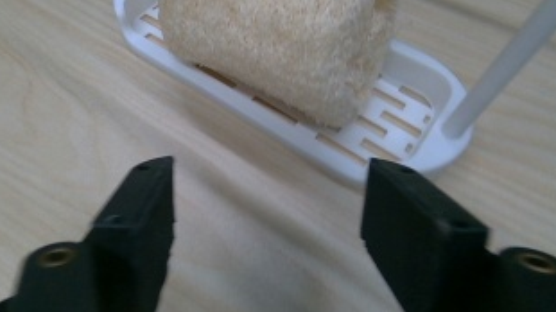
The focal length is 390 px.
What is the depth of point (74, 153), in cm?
15.5
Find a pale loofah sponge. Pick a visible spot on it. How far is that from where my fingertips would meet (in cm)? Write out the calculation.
Where the fingertips would meet: at (261, 178), depth ~ 11.2 cm
Pale loofah sponge: at (277, 8), depth ~ 11.5 cm
Forward = object depth - fingertip depth = 11.5 - 11.2 = 0.3 cm
Right of the fingertips ~ 0.5 cm
Down from the fingertips ~ -5.0 cm
Total distance = sqrt(forward**2 + right**2 + down**2) = sqrt(0.3**2 + 0.5**2 + (-5.0)**2) = 5.0 cm
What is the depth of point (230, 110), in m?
0.164
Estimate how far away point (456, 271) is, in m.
0.069
